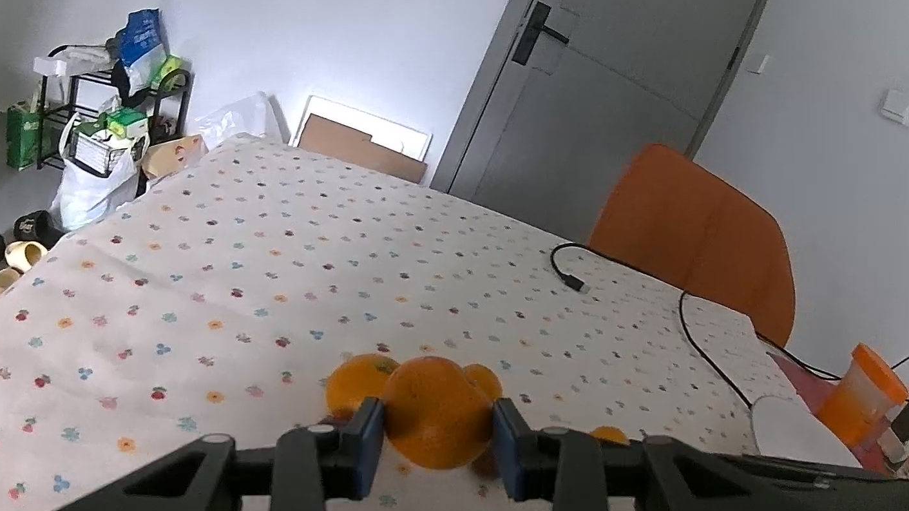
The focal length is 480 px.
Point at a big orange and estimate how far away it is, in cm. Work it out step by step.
Location: (437, 412)
Edge pixels: (436, 357), (436, 468)
Span in the image = 468 - 357 = 111 px
Actual span ≈ 3.4 cm
Depth = focal length * actual span / span in the image = 480 * 3.4 / 111 = 14.7 cm
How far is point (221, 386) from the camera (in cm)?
19.9
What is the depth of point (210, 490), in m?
0.07
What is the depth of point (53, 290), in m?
0.19
